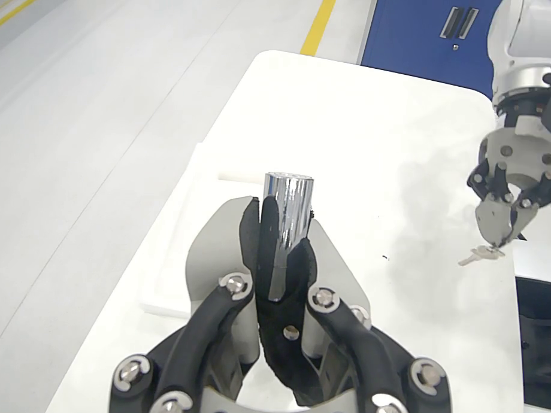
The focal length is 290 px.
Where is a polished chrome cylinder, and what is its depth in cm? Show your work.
Pixel: (290, 190)
Edge pixels: (278, 299), (289, 173)
Apparent span = sqrt((289 - 278)^2 + (299 - 173)^2) = 126 px
Physical span ≈ 5.1 cm
Depth = focal length * physical span / apparent span = 290 * 5.1 / 126 = 11.7 cm
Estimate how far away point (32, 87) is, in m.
1.630
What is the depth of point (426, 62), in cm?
116.9
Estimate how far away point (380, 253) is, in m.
0.469
